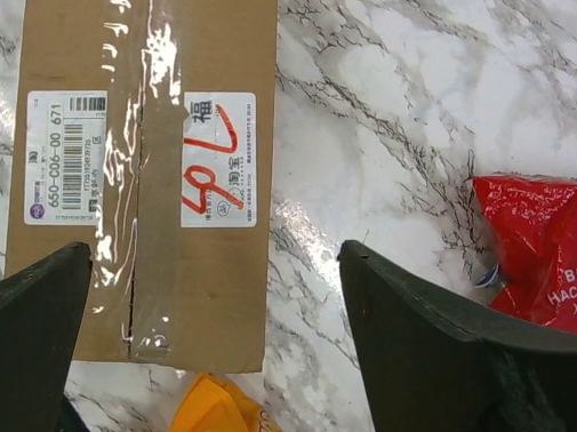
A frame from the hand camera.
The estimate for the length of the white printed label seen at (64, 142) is 7 centimeters.
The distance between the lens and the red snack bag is 29 centimeters.
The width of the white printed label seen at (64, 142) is 4 centimeters.
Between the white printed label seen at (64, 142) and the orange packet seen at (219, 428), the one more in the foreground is the white printed label.
